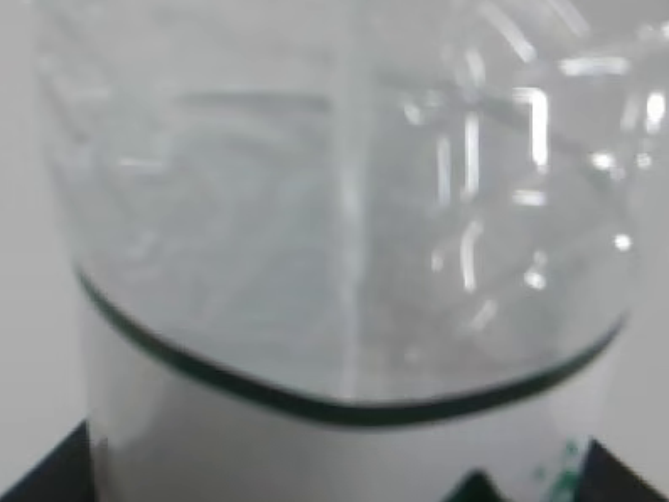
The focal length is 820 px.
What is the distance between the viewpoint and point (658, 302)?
436 mm

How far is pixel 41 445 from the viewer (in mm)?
415

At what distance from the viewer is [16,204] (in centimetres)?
45.8

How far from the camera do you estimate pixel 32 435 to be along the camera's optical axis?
415 mm

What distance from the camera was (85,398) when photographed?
16.58 inches

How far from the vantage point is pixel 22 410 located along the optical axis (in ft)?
1.375

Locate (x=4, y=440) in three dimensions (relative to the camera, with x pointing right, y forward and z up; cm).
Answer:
(-16.5, 41.4, -9.4)

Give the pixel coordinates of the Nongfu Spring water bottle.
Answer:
[341,376]

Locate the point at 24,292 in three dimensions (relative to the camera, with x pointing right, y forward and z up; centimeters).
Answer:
(-16.5, 44.0, -2.2)

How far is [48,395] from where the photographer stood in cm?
42.2

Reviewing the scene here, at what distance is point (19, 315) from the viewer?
0.435 m
